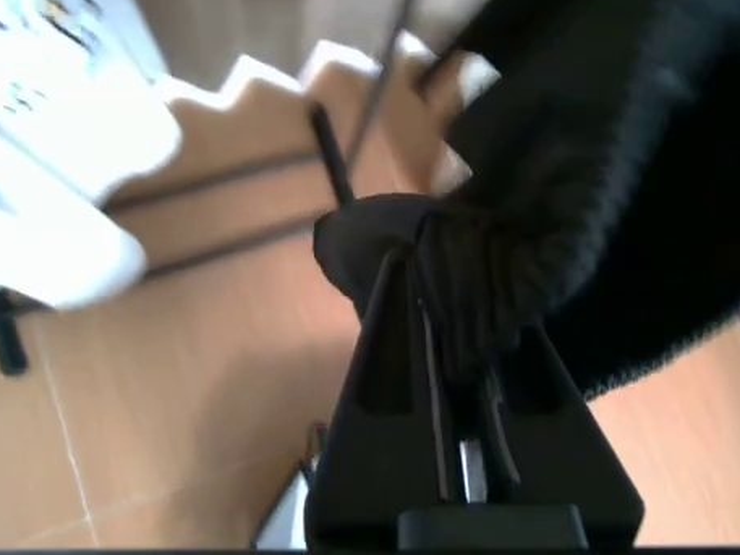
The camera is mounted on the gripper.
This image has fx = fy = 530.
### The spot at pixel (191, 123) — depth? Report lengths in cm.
About 122.2 cm.

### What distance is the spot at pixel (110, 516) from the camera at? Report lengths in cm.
Approximately 106.7 cm.

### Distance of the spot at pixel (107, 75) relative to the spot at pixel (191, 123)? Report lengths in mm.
636 mm

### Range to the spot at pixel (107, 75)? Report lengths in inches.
Looks like 23.9 in.

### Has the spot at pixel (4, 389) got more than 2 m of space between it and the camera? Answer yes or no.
No.

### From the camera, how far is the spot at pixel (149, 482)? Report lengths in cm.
108.9 cm, roughly.

